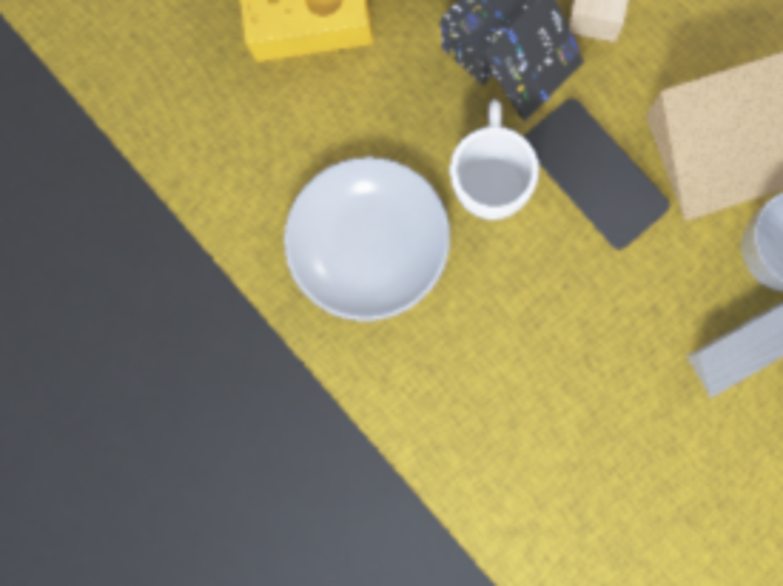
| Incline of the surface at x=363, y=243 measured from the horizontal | 0° |
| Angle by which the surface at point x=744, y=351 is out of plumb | 43° |
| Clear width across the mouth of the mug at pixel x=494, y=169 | 7.5 centimeters |
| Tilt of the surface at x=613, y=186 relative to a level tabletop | 0° |
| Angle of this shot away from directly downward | 8° |
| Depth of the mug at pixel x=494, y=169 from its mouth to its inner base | 7.4 centimeters |
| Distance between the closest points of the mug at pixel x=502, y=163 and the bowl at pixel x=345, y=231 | 1.9 centimeters |
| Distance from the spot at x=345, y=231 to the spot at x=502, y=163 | 17.7 centimeters |
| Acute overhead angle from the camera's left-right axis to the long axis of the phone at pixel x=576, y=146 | 50° |
